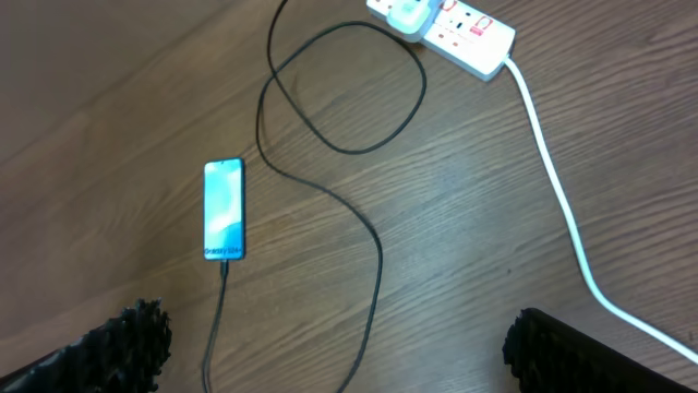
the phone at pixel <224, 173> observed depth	563mm.
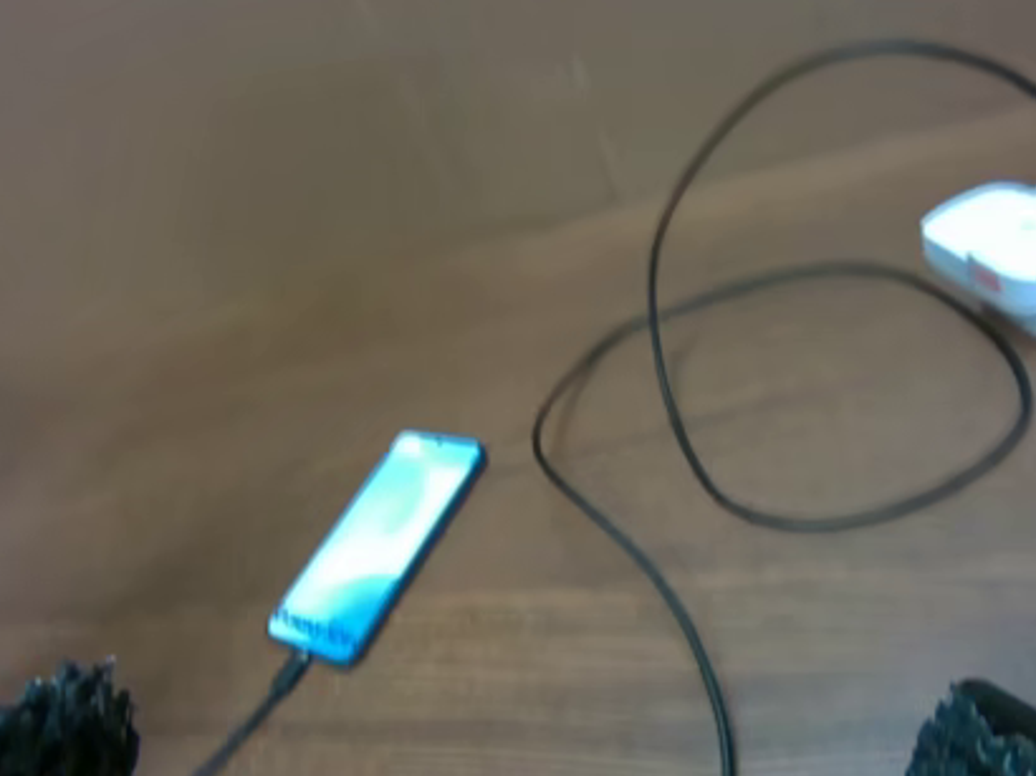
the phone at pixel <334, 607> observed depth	469mm.
